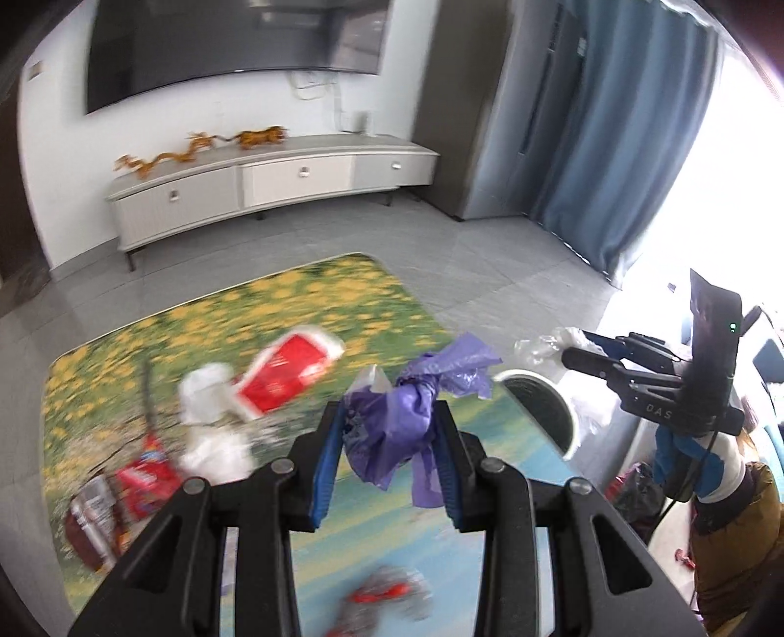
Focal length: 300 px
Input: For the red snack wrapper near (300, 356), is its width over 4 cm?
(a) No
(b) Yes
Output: b
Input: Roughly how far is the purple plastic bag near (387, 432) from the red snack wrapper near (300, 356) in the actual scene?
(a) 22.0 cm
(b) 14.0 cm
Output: a
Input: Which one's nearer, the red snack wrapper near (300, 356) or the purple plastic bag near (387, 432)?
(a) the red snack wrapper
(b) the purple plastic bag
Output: b
